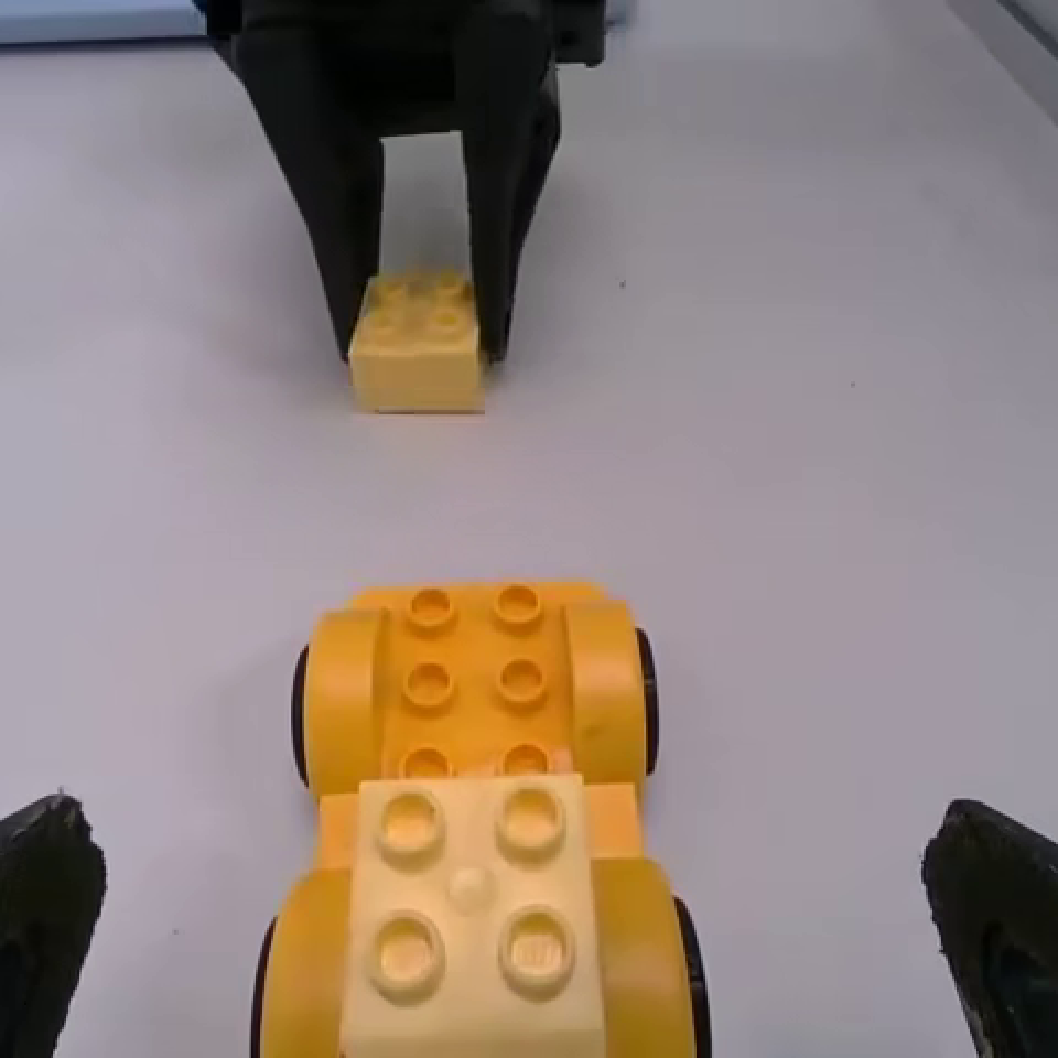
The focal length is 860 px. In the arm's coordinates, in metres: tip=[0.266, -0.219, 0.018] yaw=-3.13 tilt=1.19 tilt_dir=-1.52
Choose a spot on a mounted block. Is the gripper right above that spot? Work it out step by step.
Mounted block: pixel (474, 937)
Where the gripper would land: (522, 911)
Error right in the picture: about -0.006 m
Error up in the picture: about -0.003 m
Picture right, in the arm's axes = (cos(yaw), sin(yaw)) = (cos(-3.13), sin(-3.13)) = (-1.000, -0.012)
Picture up, in the arm's axes = (-sin(yaw), cos(yaw)) = (0.012, -1.000)
Move = error right * picture right + error up * picture up = -0.006 * (-1.000, -0.012) + (-0.003) * (0.012, -1.000) = (0.006, 0.003) m
Goal = tip + move = (0.266, -0.219) + (0.006, 0.003) = (0.272, -0.216) m
Distance to move = sqrt(0.006^2 + 0.003^2) = 0.007 m
Lined up (within 0.02 m)? 0.007 < 0.02, so yes
